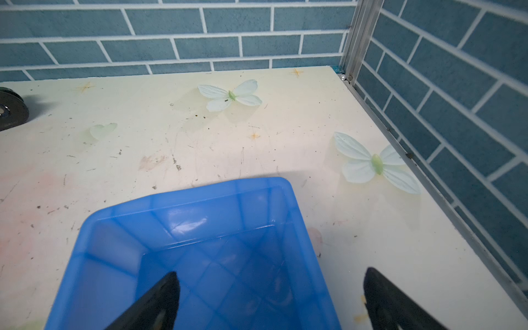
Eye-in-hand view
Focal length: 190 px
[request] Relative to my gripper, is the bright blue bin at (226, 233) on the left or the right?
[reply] Left
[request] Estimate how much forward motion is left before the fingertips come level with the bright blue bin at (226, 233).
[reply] 64 millimetres
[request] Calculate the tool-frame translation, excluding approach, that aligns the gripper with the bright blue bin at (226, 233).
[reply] 35 millimetres to the left and 34 millimetres down
